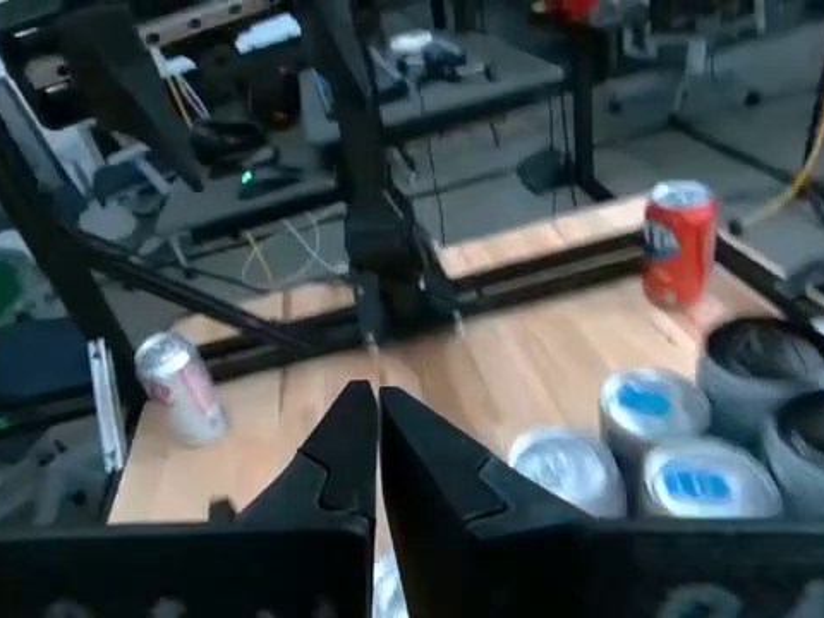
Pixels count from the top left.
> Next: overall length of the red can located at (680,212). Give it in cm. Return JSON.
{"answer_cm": 13.1}
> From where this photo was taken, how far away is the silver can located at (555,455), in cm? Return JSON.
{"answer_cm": 30.2}
